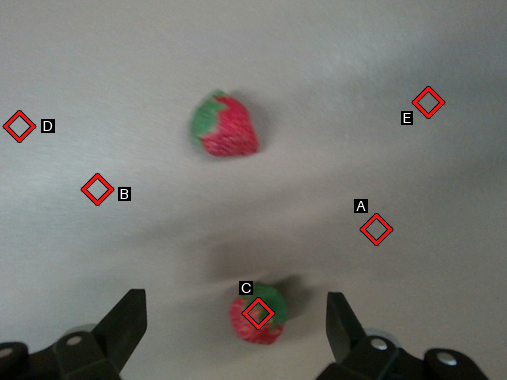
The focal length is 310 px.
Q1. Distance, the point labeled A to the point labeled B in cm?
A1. Around 16.2 centimetres.

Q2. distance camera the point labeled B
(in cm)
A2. 17.6 centimetres from the camera.

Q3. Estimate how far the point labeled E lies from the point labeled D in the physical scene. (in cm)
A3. ~22.4 centimetres

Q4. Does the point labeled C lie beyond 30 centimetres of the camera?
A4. no

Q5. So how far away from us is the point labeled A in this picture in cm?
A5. Approximately 17.4 centimetres.

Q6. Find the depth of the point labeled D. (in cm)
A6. The point labeled D sits about 17.1 centimetres away.

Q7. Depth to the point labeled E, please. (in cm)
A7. About 16.0 centimetres.

